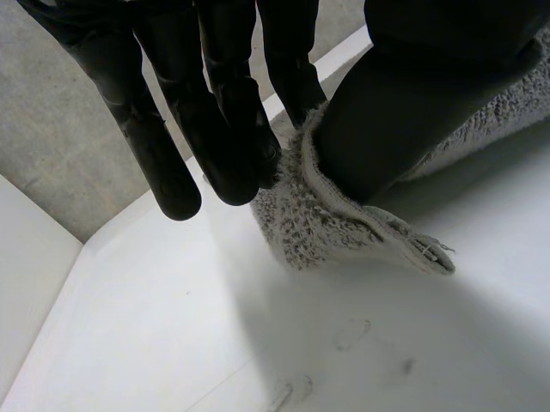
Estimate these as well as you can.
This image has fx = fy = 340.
The point at (46, 168) — depth, in inches? A rough figure will do. Tell me briefly. Answer: Approximately 23 in.
Depth reading at the point at (50, 321), in inches? A rough figure will do. Answer in a sentence. Answer: Its depth is about 16 in.
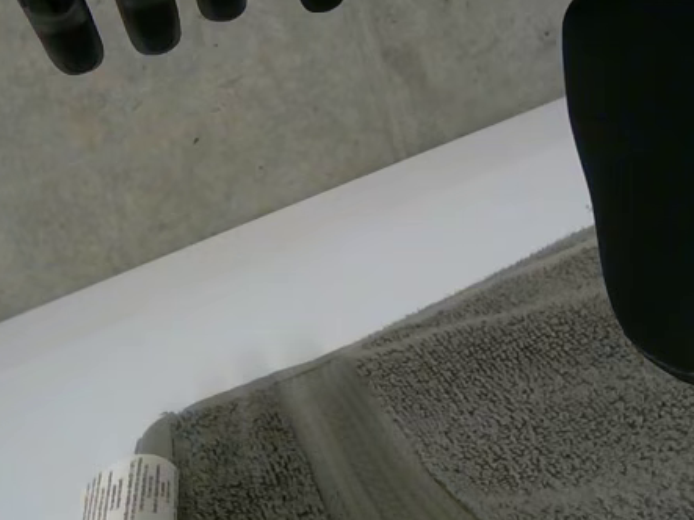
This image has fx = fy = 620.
The point at (470, 102) — depth, in inches? A rough figure will do. Tell me briefly. Answer: Approximately 28 in.
Depth reading at the point at (525, 88), in inches? A rough figure will do. Answer in a sentence. Answer: Its depth is about 28 in.
